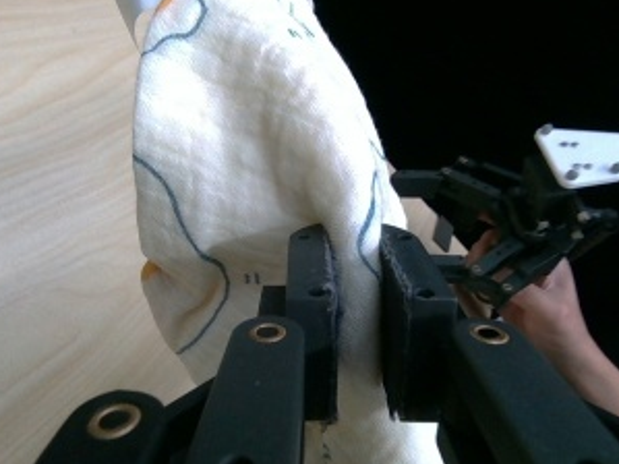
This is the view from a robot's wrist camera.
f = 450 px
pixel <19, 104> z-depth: 24.0 centimeters.
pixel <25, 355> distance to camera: 18.3 centimeters.
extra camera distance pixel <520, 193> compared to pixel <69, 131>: 7.7 centimeters.
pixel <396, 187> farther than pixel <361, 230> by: 26.3 centimeters.
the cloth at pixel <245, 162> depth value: 9.5 centimeters.
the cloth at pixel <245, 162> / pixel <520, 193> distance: 28.8 centimeters.
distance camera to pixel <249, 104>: 9.4 centimeters.
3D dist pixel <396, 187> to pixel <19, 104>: 25.5 centimeters.
